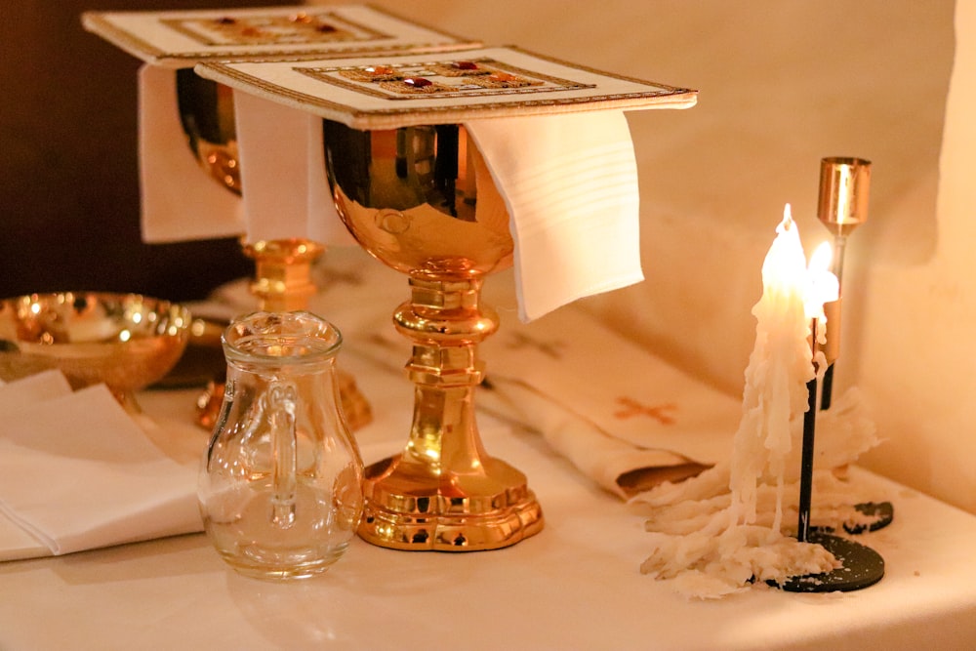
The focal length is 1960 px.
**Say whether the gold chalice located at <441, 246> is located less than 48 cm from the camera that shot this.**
no

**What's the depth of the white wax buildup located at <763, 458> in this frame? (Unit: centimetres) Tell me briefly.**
92.1 cm from the camera.

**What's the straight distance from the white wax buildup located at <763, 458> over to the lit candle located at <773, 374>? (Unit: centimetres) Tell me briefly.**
~7.5 cm

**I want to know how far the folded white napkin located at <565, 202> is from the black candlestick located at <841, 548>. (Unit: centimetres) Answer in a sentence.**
They're about 21.3 cm apart.

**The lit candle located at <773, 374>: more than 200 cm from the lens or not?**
no

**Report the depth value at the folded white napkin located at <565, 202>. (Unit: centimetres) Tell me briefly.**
About 85.7 cm from the camera.

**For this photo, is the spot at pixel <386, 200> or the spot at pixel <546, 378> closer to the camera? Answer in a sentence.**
It looks like the spot at pixel <386, 200> is nearer.

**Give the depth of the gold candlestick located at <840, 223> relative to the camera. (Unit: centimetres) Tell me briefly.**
Approximately 93.6 cm.

